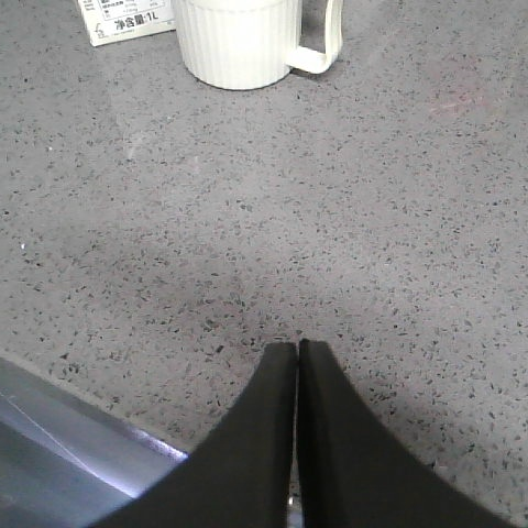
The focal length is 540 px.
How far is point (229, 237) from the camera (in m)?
0.27
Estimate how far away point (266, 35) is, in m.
0.31
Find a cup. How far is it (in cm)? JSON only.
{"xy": [239, 44], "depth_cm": 31.0}
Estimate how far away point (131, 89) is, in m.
0.33
